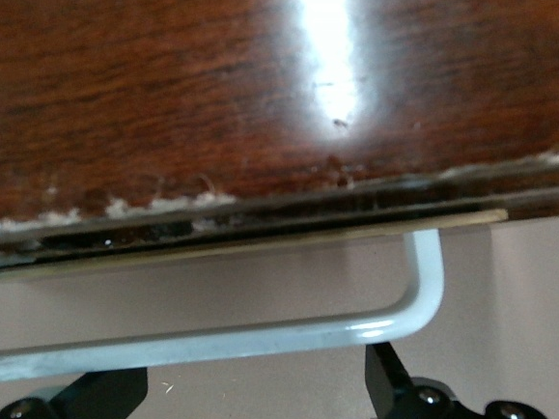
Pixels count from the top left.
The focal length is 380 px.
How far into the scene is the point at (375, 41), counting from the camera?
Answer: 61 millimetres
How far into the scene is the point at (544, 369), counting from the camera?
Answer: 244 millimetres
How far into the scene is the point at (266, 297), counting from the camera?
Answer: 262 millimetres
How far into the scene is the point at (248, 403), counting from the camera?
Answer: 253 millimetres
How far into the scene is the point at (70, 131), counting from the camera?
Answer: 62 millimetres
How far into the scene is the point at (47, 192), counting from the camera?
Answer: 61 millimetres
